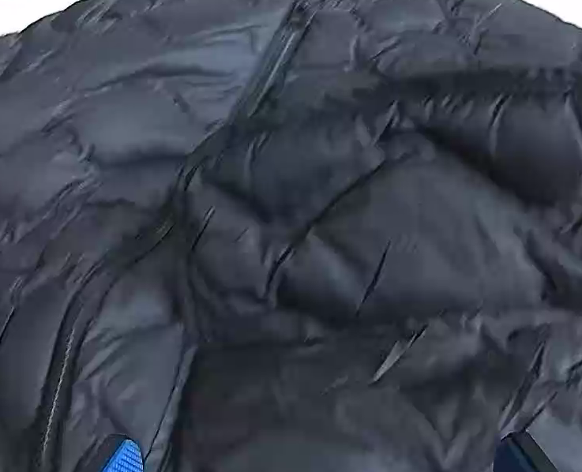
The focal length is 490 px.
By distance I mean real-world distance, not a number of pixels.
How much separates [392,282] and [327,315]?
2.7 centimetres

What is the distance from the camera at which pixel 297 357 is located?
17.5cm

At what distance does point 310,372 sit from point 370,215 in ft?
0.195

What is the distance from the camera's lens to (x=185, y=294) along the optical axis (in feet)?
0.671

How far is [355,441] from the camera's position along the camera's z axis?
0.147m

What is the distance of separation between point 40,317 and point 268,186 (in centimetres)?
12.7

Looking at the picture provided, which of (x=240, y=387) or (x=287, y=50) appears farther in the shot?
(x=287, y=50)

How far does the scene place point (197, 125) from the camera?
289mm

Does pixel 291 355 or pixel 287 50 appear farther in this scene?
pixel 287 50

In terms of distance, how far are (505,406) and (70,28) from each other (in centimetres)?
46.7

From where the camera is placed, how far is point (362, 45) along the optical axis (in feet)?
1.086

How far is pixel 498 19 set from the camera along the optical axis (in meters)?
0.333

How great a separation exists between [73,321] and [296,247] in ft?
0.362

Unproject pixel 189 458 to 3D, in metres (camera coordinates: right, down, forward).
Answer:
(-0.036, 0.076, 0.155)

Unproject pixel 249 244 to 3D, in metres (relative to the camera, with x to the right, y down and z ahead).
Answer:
(-0.015, 0.003, 0.176)

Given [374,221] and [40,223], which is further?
[40,223]

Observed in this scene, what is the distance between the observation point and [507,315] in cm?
15.7

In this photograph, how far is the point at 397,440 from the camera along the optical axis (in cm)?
14.5

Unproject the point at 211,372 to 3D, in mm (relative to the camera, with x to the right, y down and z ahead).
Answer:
(-31, 51, 179)

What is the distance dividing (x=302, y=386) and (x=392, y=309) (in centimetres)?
4.2

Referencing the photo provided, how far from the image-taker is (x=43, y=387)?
0.182 metres
